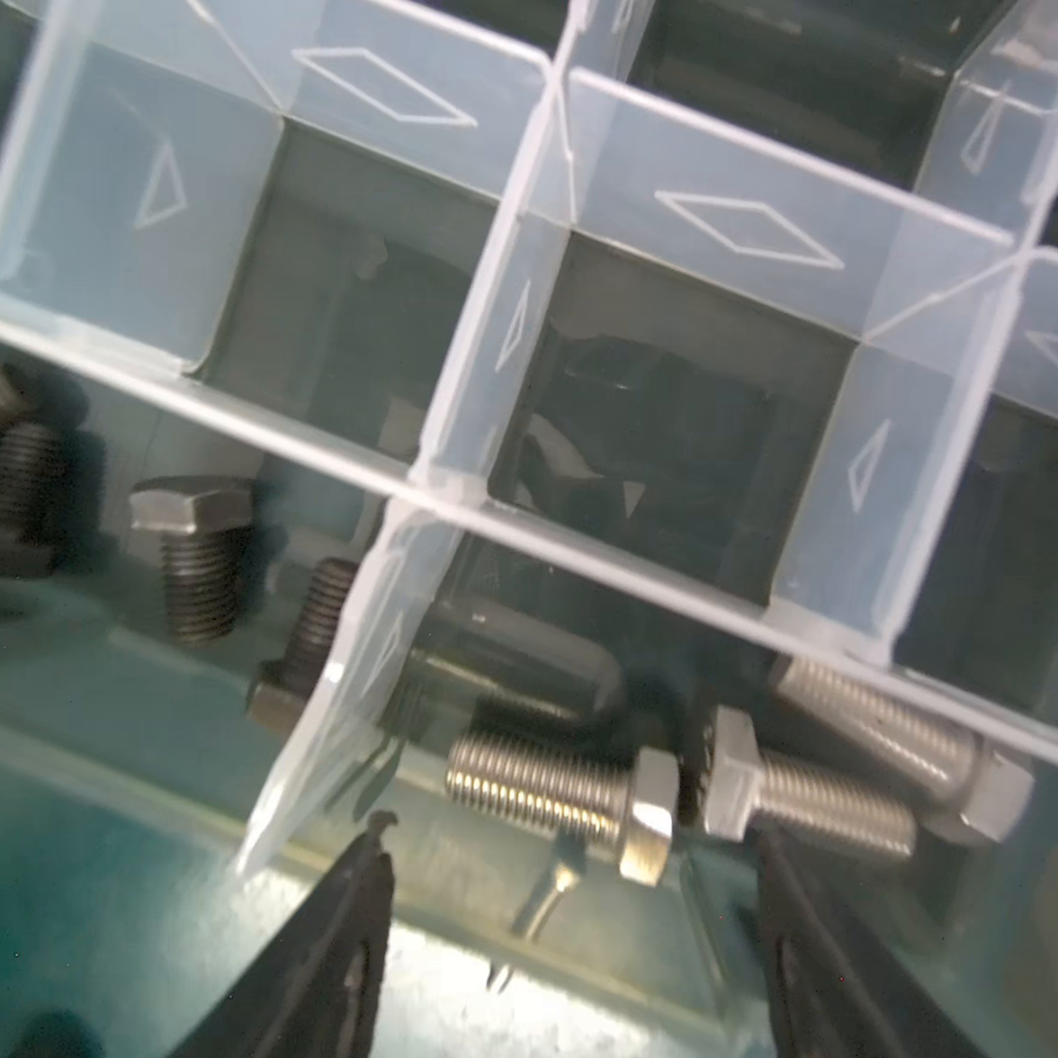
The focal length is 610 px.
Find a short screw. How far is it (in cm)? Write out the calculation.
Position in the image: (611, 807)
Opposite edges: (446, 784), (673, 820)
Apparent size = sqrt((673 - 446)**2 + (820 - 784)**2) = 230 px
Actual size ~ 4.9 cm
Depth = focal length * actual size / apparent size = 610 * 4.9 / 230 = 13.0 cm
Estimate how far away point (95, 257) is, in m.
0.105
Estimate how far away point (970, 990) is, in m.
0.143
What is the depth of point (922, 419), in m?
0.099
